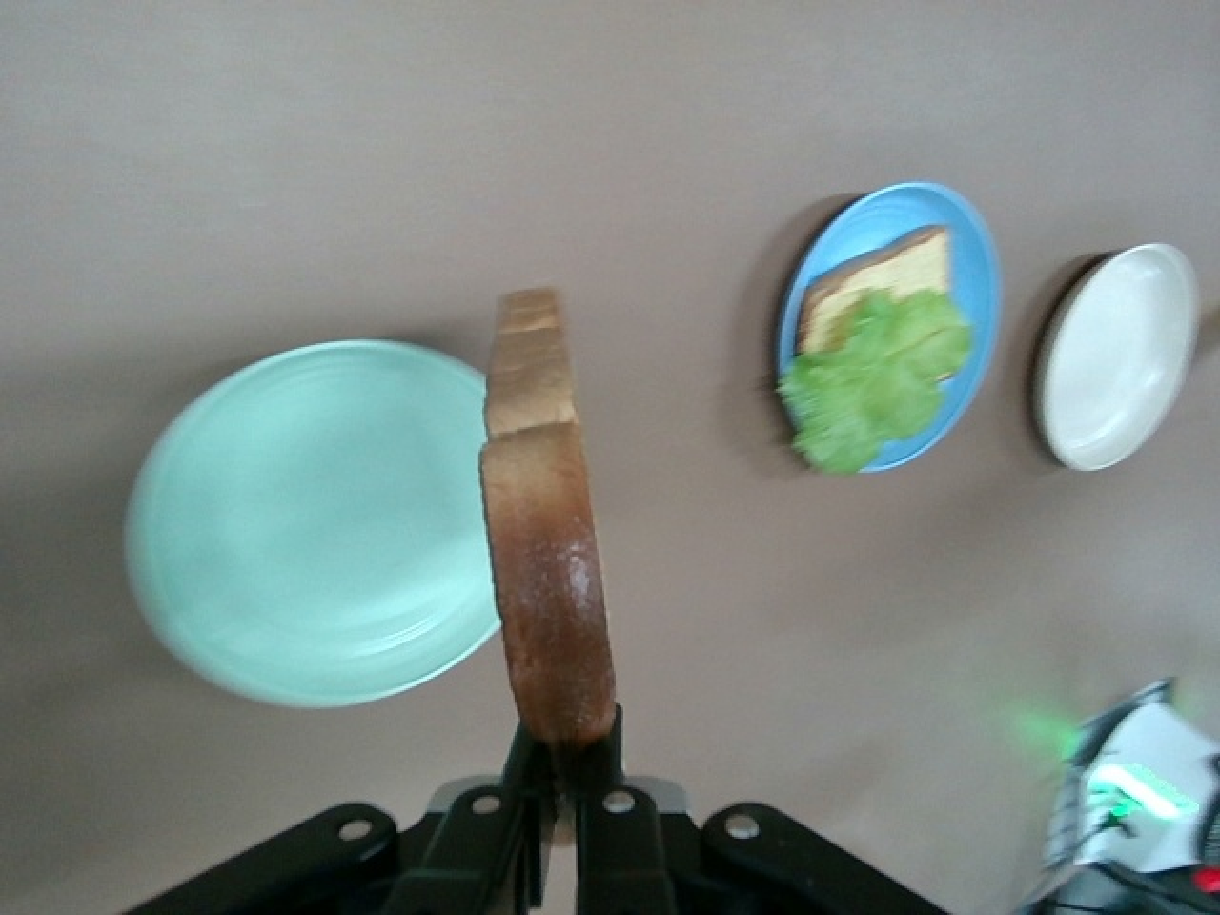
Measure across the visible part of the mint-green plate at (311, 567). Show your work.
Physical size ≈ 19.3 cm
Opposite edges: (297, 350), (320, 706)
Size in pixels = √((320 - 297)² + (706 - 350)²) = 357 px
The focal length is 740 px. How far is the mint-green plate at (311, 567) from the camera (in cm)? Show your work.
Distance = focal length · physical size / size in pixels = 740 · 19.3 / 357 = 40.0 cm
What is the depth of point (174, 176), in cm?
32.1
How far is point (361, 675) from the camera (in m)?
0.417
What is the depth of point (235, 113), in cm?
32.5
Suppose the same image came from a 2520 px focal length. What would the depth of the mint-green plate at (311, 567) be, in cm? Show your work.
Distance = focal length · physical size / size in pixels = 2520 · 19.3 / 357 = 136.2 cm
